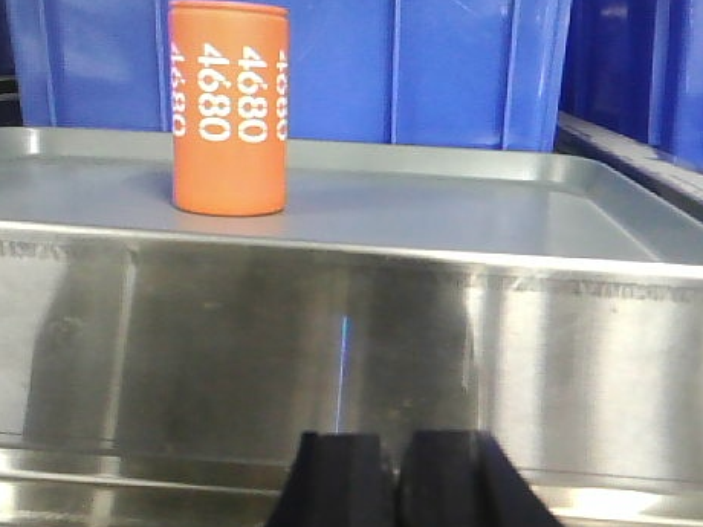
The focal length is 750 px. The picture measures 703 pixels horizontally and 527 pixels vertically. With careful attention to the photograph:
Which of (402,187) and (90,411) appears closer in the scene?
(90,411)

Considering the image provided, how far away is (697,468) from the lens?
0.662ft

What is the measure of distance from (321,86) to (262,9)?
0.16 m

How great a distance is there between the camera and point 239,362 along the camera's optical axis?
0.675 ft

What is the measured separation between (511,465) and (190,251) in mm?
122

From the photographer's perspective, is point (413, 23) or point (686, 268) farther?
point (413, 23)

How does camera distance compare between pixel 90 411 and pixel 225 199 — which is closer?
pixel 90 411

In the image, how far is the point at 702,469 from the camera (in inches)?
7.94

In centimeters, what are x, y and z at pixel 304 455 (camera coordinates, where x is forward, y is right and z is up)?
(10.5, -0.6, -2.7)

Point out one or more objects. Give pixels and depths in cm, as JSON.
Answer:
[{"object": "orange capacitor", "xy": [228, 106], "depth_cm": 29.8}]

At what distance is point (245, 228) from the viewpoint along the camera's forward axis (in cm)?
29.9

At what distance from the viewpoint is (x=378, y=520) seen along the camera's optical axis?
89 mm

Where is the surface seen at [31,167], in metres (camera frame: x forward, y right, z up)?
(0.417, -0.171, 0.051)

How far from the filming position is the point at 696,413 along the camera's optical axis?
7.80 inches

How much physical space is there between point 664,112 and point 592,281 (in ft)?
1.48

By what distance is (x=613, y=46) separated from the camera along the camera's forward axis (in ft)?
2.23

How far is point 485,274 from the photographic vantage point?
0.19m

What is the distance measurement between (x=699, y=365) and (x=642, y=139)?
0.46 m
